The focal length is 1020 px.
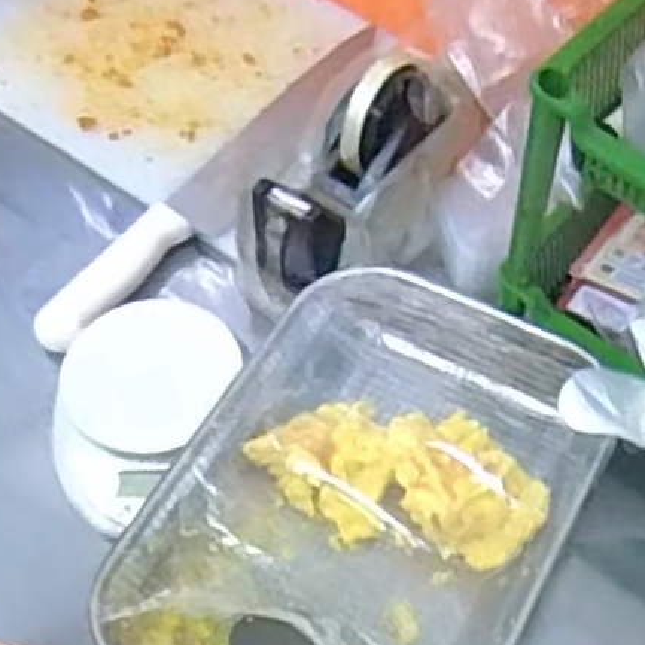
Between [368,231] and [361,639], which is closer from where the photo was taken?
[361,639]

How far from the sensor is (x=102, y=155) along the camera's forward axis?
0.804m

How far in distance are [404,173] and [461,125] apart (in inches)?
2.27

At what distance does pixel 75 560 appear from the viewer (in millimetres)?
603

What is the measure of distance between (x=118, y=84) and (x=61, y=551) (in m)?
0.389

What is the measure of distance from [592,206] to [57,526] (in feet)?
1.292

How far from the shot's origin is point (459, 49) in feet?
2.286

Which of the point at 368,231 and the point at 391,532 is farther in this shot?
the point at 368,231

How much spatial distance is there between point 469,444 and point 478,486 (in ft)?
0.127

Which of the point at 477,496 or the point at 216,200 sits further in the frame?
the point at 216,200

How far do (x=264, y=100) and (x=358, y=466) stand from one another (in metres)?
0.339

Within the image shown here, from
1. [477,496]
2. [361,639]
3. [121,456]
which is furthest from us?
[121,456]

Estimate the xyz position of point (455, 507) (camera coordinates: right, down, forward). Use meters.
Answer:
(0.073, 0.102, 0.557)

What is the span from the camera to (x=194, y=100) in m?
0.822

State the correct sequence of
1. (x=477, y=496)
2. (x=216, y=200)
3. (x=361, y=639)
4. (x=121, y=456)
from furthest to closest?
(x=216, y=200) > (x=121, y=456) > (x=477, y=496) > (x=361, y=639)

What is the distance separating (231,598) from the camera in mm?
519

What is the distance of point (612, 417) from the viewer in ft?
1.857

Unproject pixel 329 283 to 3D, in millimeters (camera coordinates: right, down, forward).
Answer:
(6, -23, 647)

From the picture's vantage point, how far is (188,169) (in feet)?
2.577

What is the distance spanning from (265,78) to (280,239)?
8.18 inches

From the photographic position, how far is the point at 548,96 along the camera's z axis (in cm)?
52.0

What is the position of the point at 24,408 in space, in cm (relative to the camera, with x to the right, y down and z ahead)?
(-18.8, 5.7, 68.5)

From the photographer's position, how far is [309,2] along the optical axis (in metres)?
0.876
